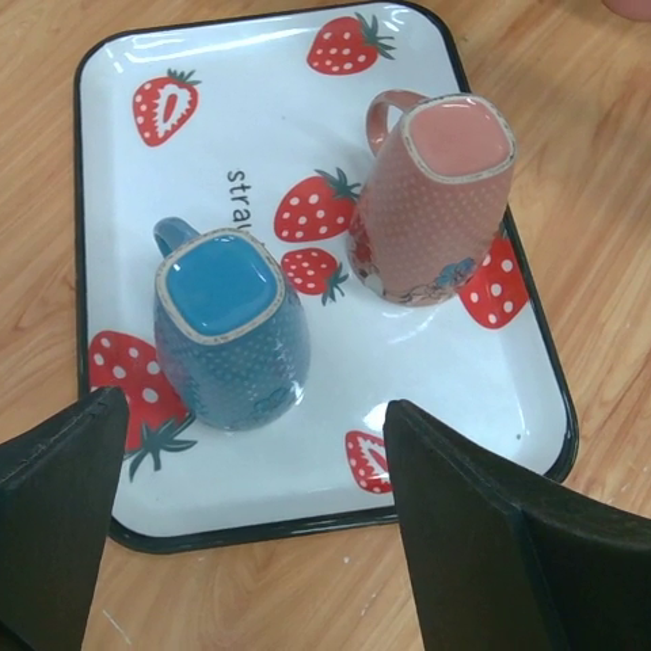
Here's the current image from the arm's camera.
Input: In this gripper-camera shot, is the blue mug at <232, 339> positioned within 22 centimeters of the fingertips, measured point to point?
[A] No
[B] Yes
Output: B
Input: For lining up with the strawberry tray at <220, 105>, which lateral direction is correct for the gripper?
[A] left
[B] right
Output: A
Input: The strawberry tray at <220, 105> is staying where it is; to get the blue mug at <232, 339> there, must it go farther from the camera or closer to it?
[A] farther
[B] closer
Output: A
